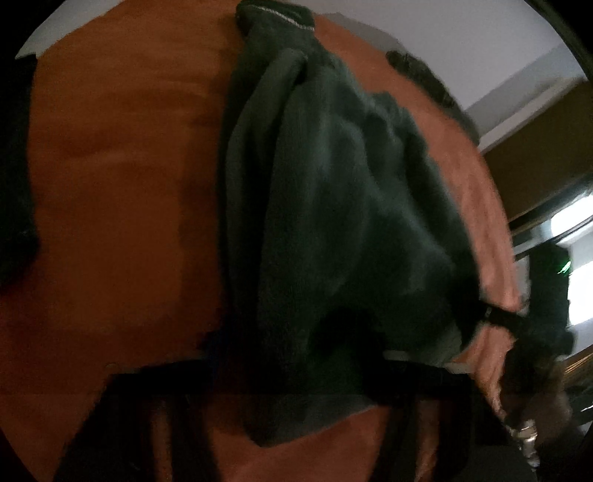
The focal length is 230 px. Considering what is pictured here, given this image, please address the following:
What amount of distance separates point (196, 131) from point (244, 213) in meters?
0.105

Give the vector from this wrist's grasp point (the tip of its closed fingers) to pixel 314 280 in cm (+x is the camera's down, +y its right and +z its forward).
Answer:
(-1.6, 1.1, 0.5)

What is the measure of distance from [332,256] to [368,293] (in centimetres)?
4.3

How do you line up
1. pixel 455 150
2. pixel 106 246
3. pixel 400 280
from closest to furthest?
1. pixel 106 246
2. pixel 400 280
3. pixel 455 150

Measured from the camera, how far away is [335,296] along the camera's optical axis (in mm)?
150

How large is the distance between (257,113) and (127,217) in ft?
0.391

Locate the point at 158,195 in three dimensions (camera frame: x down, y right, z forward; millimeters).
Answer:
(-39, -101, 143)

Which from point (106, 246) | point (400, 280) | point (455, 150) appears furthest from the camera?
point (455, 150)

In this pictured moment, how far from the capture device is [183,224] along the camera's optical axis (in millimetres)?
146

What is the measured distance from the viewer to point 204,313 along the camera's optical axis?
13.6 cm

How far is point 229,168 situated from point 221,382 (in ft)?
0.472

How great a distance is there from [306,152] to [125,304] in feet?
0.491

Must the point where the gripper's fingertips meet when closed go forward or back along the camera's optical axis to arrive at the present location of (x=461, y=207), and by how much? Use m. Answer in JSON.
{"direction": "forward", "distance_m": 0.238}

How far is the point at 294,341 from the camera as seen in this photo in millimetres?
122

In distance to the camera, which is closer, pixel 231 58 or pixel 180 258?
pixel 180 258

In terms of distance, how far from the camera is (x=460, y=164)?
18.55 inches

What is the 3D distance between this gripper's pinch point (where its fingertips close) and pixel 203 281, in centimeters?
6.4

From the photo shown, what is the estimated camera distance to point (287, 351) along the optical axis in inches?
4.74

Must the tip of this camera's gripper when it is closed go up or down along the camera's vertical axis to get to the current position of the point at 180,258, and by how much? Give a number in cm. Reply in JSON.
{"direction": "up", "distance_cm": 2.8}

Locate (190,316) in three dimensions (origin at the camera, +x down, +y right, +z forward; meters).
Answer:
(0.044, -0.068, 0.131)

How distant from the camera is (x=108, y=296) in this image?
109 mm

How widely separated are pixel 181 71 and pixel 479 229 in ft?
2.025

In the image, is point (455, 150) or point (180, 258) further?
point (455, 150)

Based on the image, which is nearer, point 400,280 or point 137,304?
point 137,304

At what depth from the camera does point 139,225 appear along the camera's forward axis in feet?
0.432

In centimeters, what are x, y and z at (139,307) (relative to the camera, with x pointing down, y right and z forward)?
(3.8, -10.0, 11.8)

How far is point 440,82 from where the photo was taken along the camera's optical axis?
0.631 metres
